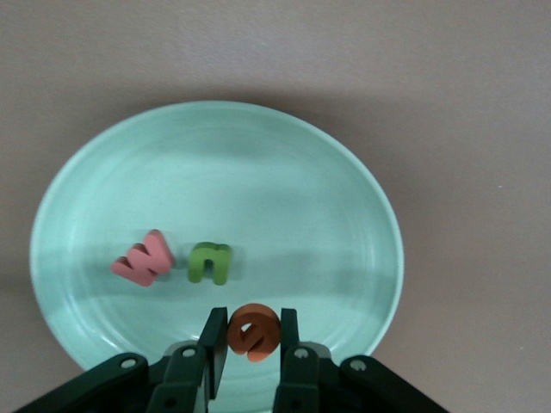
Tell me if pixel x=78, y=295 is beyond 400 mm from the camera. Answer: no
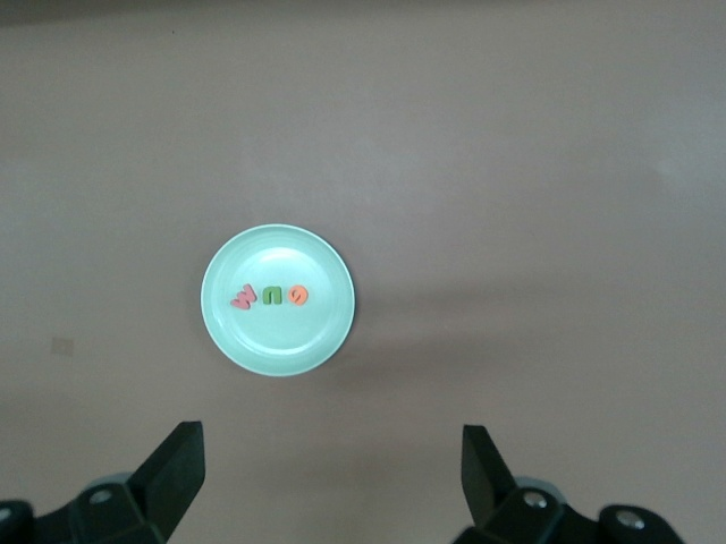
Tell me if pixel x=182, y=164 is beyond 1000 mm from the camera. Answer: no
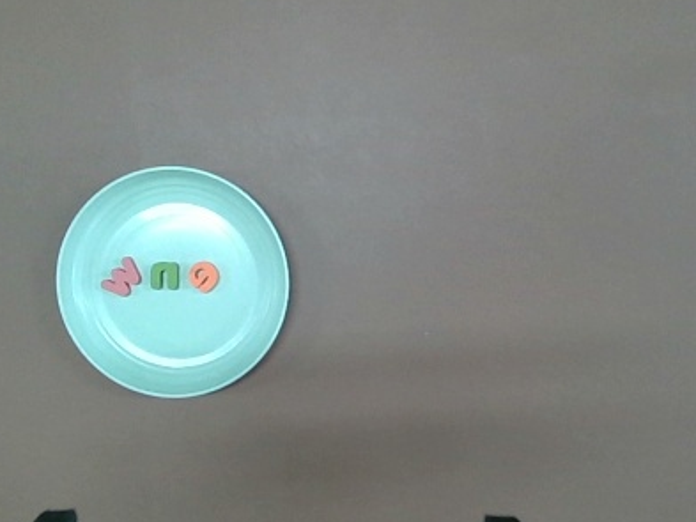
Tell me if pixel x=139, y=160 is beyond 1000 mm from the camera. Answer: no
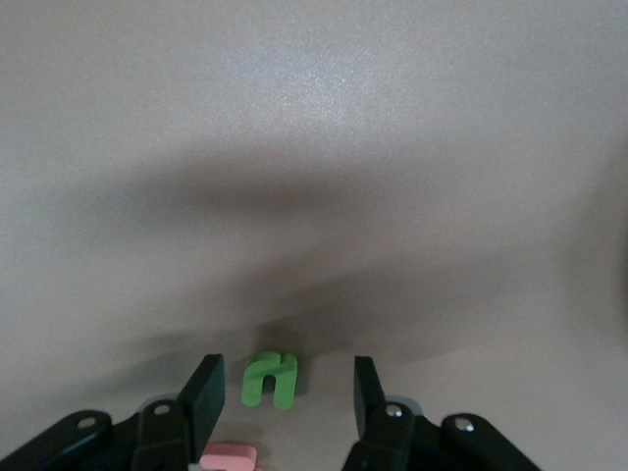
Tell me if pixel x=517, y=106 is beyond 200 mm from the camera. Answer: no
